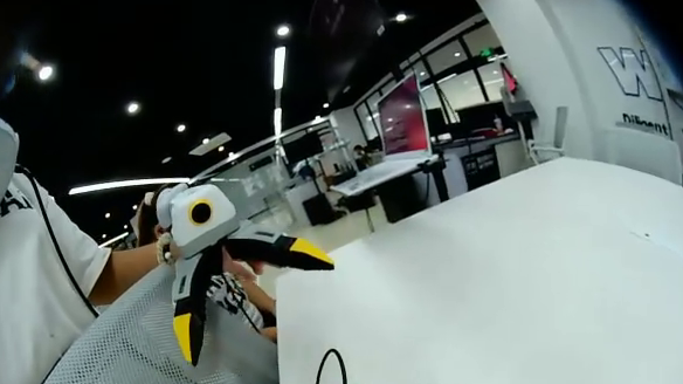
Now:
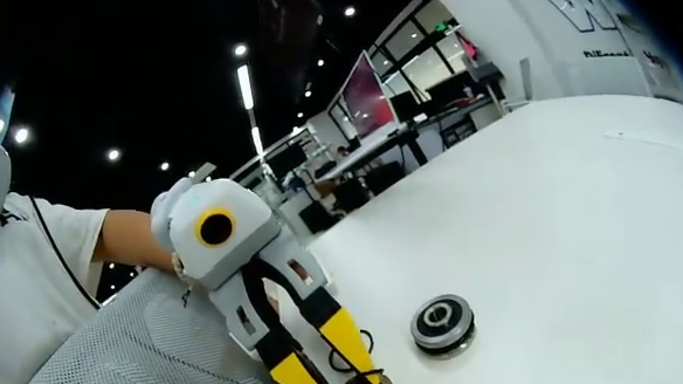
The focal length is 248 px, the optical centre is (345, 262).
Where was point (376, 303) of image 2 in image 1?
[378, 362]
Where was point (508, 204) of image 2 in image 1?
[524, 288]
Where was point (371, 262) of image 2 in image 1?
[378, 309]
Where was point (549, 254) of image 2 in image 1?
[548, 362]
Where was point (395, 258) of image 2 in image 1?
[404, 314]
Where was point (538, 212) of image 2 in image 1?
[551, 309]
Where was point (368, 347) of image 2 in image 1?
out of view
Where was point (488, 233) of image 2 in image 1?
[499, 318]
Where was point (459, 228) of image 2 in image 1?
[472, 301]
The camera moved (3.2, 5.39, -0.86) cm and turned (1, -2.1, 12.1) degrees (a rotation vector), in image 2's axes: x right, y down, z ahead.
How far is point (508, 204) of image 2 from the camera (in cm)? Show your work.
In image 1: (524, 288)
Lens distortion: too large to triangulate
Depth by eye ≈ 22.7 cm
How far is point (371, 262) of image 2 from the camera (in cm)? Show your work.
In image 1: (378, 309)
Lens distortion: small
With the camera's turn undone = (378, 309) rotated by (-1, 2.1, -12.1) degrees = (397, 305)
Disparity in y = 305 - 262 = 43 px
Pixels from centre = 305 - 262 = 43 px
Depth = (focal length * move down - pixels from centre * move ahead) / disparity = (248 * 5.39 - 43 * (-0.86)) / 43 = (1336.72 - (-36.98)) / 43 = 1373.7 / 43 = 31.9 cm
